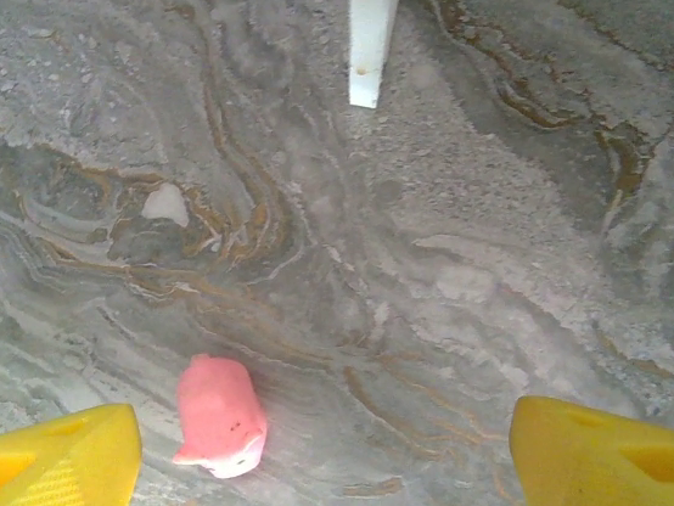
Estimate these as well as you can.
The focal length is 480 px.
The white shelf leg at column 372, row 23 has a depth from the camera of 14.3 cm.
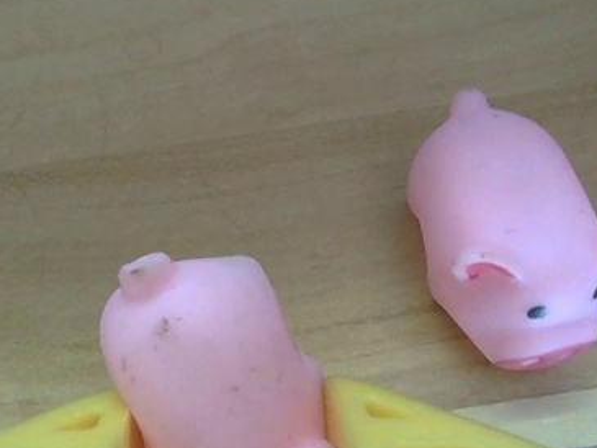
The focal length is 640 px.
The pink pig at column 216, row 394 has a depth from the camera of 7.9 cm.
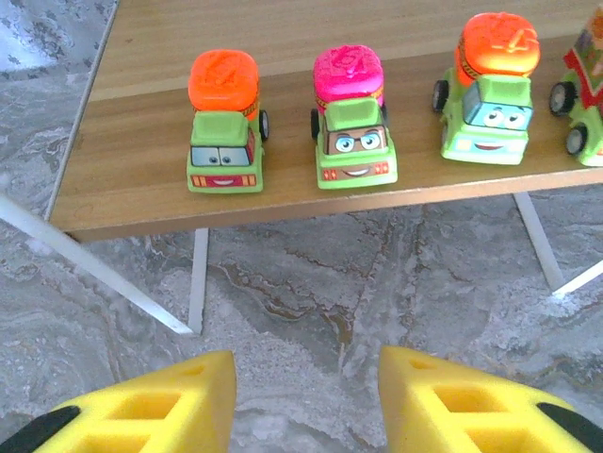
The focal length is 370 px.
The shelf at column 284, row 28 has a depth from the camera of 20.4 cm.
